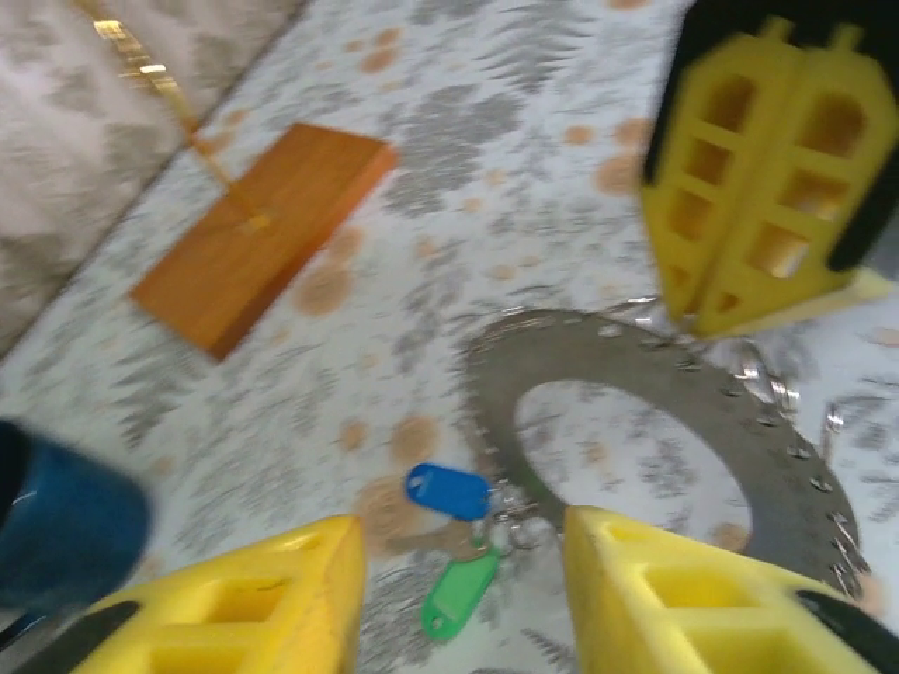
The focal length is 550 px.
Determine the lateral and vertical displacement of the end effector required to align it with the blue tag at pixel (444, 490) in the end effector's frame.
7 mm left, then 118 mm down
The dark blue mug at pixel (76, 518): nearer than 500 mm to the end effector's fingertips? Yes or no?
Yes
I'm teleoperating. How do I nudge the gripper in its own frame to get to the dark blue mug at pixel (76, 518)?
192 mm left, then 129 mm down, then 135 mm forward
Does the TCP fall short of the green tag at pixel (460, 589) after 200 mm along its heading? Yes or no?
No
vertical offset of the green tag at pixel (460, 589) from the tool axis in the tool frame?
142 mm down
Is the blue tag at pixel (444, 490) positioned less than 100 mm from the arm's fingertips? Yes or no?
No
